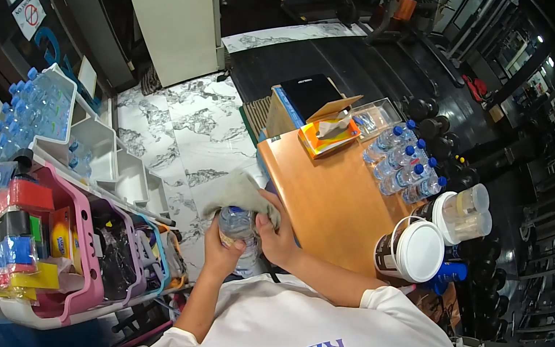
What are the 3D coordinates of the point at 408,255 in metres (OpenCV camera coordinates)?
(0.381, 0.238, 0.535)

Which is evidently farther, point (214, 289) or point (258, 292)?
point (258, 292)

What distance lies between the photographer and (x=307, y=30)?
87.64 inches

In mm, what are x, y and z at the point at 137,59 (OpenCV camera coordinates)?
(-1475, -1214, 1795)

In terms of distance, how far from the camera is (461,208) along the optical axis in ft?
1.683

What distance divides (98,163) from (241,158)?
998 millimetres

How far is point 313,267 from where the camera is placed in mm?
351

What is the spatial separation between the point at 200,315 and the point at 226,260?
0.438ft

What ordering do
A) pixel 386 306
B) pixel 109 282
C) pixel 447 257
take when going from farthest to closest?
1. pixel 447 257
2. pixel 109 282
3. pixel 386 306

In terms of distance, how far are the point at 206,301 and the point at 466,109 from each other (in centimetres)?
360.2

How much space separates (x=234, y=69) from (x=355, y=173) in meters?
1.507

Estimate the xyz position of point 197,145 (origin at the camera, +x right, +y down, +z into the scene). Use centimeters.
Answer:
(-59.6, -21.0, 159.1)

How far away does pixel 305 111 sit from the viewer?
3.105ft

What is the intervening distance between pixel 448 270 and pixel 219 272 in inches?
29.79

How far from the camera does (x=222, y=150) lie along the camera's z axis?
159.1 cm

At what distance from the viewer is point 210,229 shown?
0.367 meters

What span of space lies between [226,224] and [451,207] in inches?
27.24

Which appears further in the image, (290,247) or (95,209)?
(95,209)

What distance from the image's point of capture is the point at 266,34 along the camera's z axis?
6.863ft

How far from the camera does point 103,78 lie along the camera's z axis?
1.325 metres

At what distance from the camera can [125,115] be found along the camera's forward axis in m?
1.559

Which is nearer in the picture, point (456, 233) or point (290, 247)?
point (290, 247)

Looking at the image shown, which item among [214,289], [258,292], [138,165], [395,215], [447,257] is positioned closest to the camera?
[214,289]
